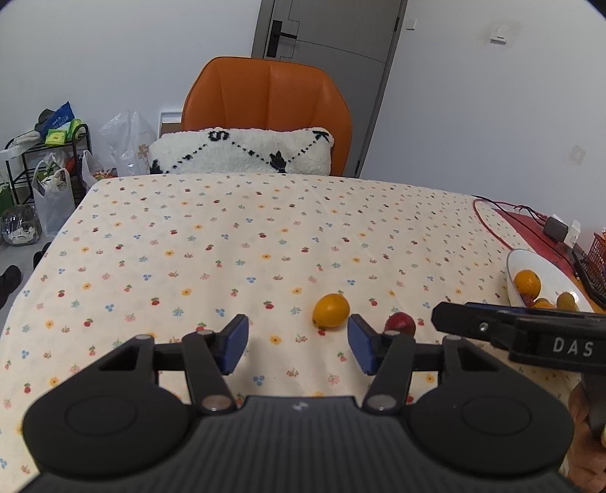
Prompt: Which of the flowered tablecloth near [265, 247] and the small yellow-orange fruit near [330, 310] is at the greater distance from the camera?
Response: flowered tablecloth

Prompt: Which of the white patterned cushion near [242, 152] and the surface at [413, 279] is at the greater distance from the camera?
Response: white patterned cushion near [242, 152]

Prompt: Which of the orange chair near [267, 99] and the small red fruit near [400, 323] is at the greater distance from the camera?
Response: orange chair

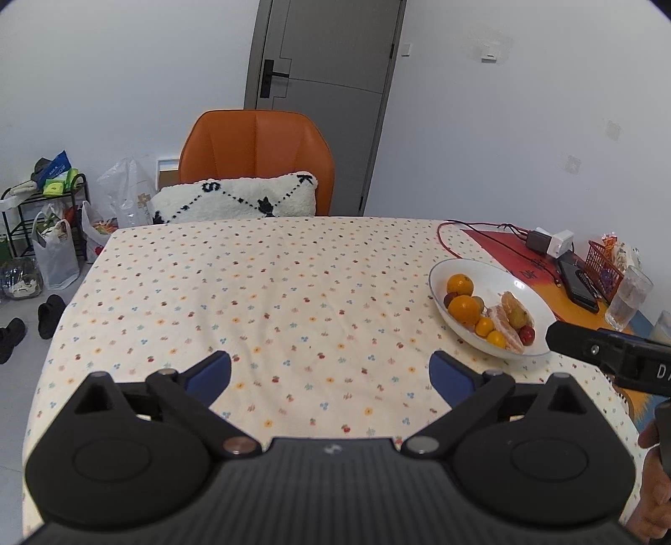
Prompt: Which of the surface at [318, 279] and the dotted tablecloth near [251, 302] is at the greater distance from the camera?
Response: surface at [318, 279]

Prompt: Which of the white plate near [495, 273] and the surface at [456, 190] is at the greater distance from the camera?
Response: surface at [456, 190]

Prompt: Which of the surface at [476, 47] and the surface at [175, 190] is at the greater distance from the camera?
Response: surface at [476, 47]

